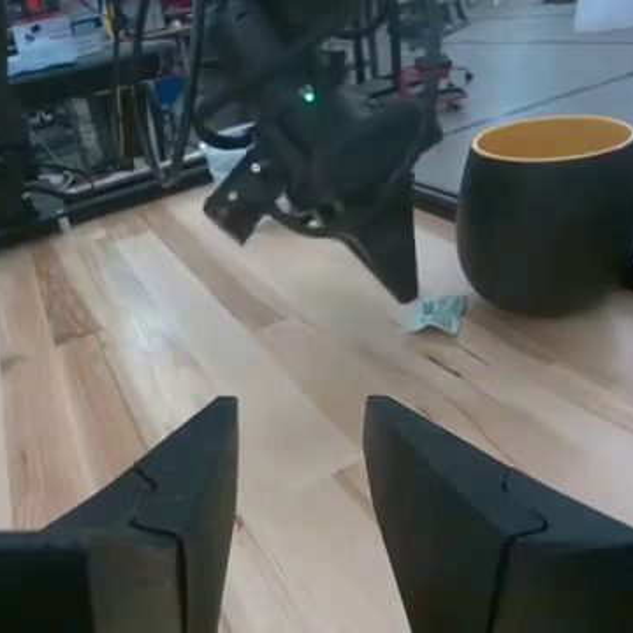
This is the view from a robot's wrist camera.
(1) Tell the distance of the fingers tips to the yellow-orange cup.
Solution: About 26.7 cm.
